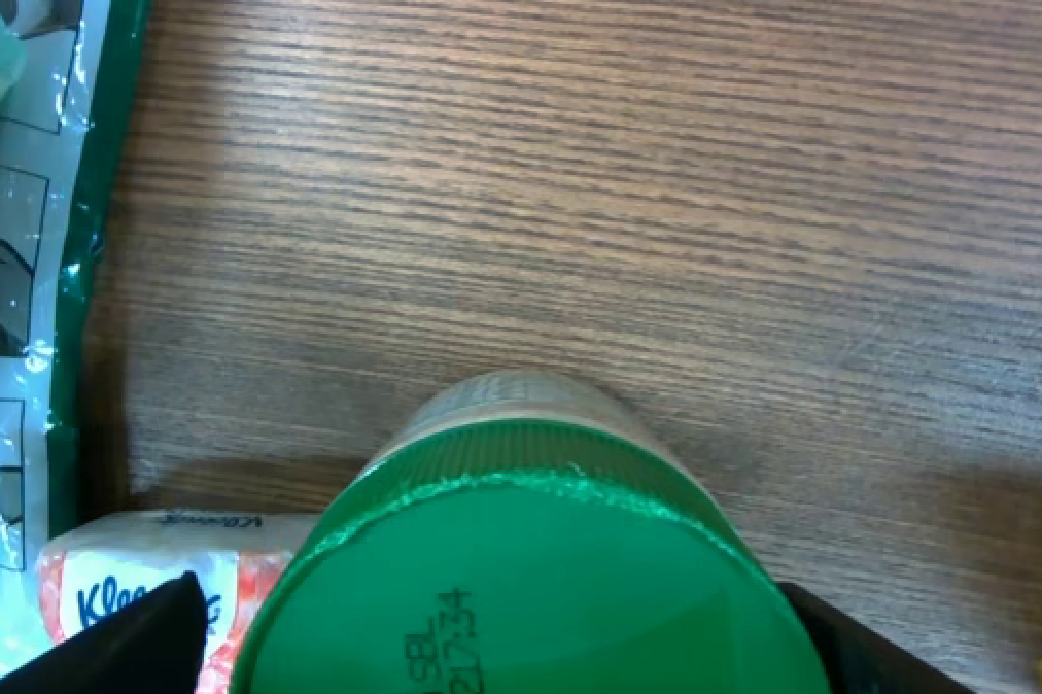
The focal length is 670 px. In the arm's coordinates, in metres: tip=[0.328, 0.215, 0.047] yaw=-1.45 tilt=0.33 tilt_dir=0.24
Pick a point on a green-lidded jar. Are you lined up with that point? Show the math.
Green-lidded jar: pixel (526, 596)
Going straight down, the gripper lands at: (479, 614)
Error right in the image ~ 0.006 m
Error up in the image ~ 0.014 m
Image right, in the arm's axes = (cos(yaw), sin(yaw)) = (cos(-1.45), sin(-1.45)) = (0.121, -0.993)
Image up, in the arm's axes = (-sin(yaw), cos(yaw)) = (0.993, 0.121)
Move = error right * image right + error up * image up = 0.006 * (0.121, -0.993) + 0.014 * (0.993, 0.121) = (0.015, -0.004) m
Goal = tip + move = (0.328, 0.215) + (0.015, -0.004) = (0.343, 0.211) m
Length of the move = sqrt(0.015**2 + (-0.004)**2) = 0.016 m
Lined up (within 0.02 m)? 0.016 < 0.02, so yes
